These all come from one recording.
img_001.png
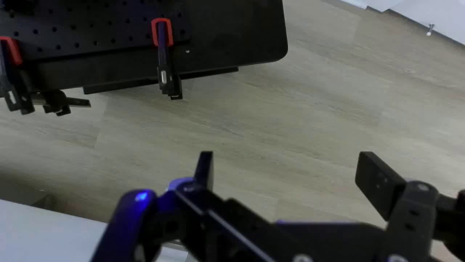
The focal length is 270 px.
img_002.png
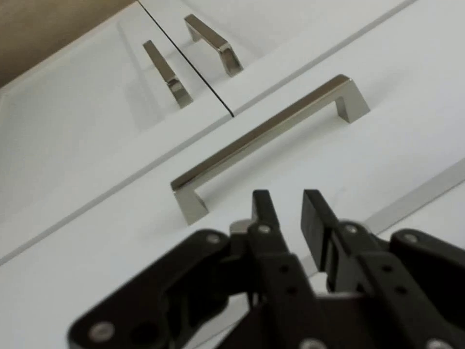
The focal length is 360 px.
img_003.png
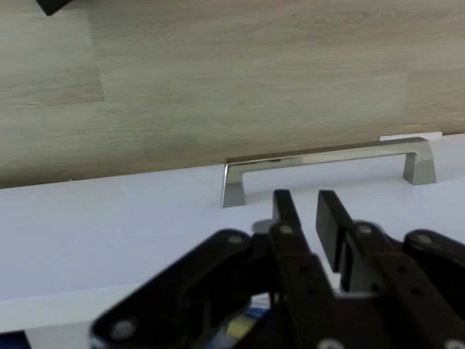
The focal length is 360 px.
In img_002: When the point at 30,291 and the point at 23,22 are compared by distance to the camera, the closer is the point at 30,291.
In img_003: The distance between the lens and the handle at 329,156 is 0.25 m.
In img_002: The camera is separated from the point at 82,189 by 0.33 m.
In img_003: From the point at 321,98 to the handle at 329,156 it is 0.82 m.
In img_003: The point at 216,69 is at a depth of 0.97 m.
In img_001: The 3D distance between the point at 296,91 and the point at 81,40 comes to 0.93 m.
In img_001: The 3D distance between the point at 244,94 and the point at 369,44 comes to 0.65 m.
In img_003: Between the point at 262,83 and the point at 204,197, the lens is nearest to the point at 204,197.
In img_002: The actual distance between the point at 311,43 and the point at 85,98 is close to 0.34 m.
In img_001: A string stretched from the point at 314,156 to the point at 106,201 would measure 0.96 m.
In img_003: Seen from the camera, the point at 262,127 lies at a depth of 1.04 m.
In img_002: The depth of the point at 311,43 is 0.35 m.
